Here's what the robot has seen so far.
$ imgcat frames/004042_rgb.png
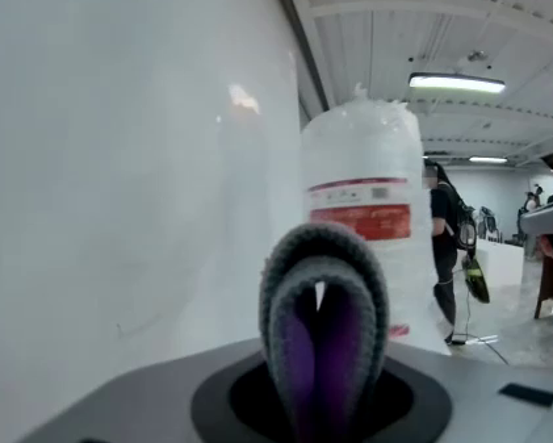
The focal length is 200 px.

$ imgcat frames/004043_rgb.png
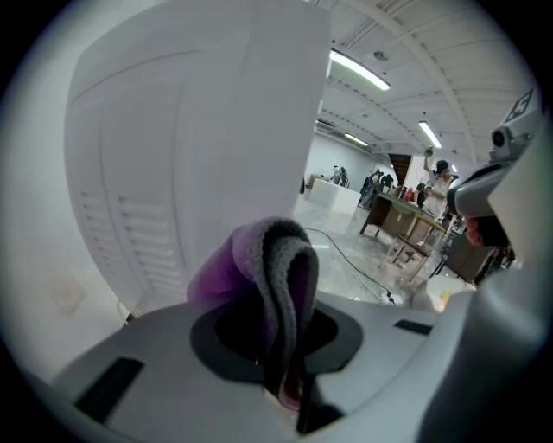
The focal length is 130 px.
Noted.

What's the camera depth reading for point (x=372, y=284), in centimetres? Around 91 centimeters
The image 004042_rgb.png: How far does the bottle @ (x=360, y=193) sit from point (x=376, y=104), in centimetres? Around 17 centimeters
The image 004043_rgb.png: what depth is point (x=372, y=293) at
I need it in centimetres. Around 82 centimeters
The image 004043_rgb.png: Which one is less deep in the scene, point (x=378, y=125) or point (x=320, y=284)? Point (x=320, y=284)
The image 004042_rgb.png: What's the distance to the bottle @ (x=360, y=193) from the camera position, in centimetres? Around 29 centimeters
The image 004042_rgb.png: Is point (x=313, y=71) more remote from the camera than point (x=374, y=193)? Yes
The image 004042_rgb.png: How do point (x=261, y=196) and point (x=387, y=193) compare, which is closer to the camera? Point (x=387, y=193)
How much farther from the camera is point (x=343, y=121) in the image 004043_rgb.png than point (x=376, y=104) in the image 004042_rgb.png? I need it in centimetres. 328 centimeters
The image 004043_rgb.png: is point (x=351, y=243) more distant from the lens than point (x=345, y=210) No
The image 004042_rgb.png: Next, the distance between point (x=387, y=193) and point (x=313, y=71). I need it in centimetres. Around 227 centimeters
